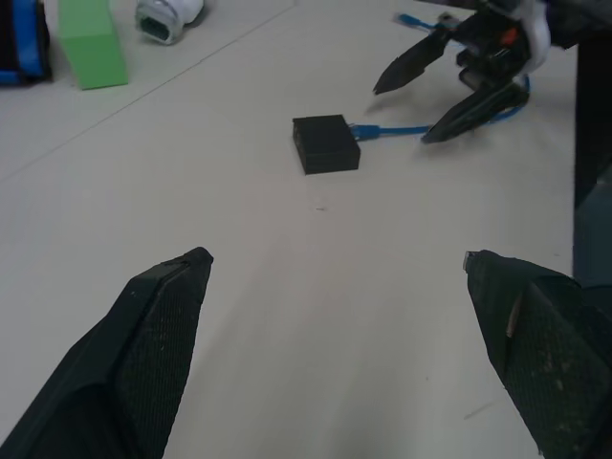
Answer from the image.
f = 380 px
### How far into the scene is the point at (x=559, y=166), counting from the camera?
31.3 centimetres

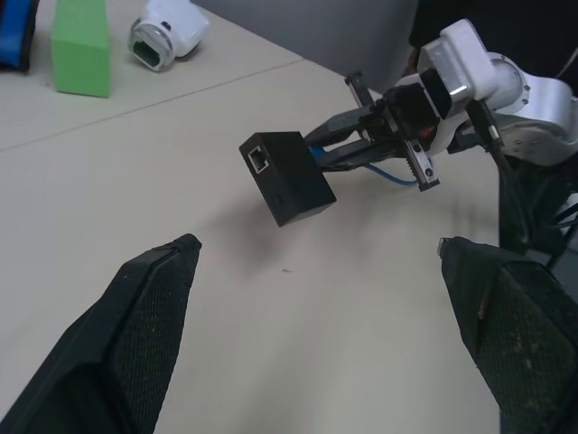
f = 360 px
### How far into the scene is the point at (x=541, y=313), counting from the camera?
6.2 centimetres

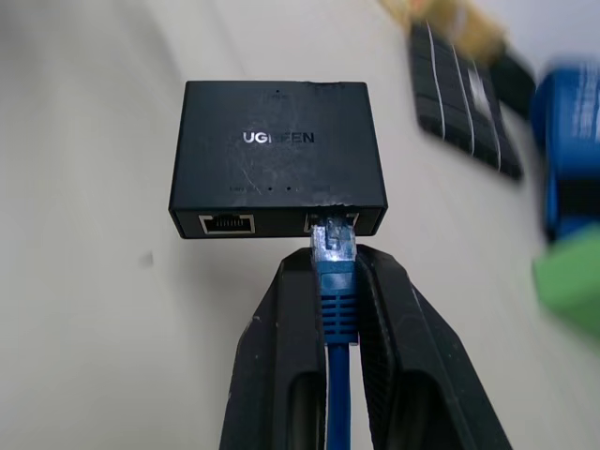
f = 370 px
### How far into the scene is the point at (x=300, y=283), counting from the camera?
7.6 centimetres

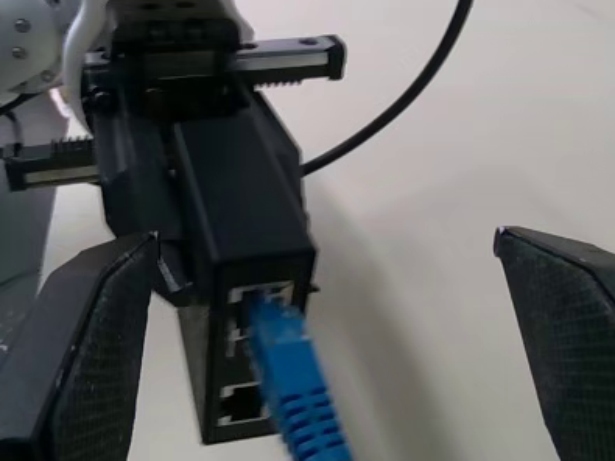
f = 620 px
### How far into the scene is the point at (x=119, y=439), counting from the camera?
7.9 centimetres

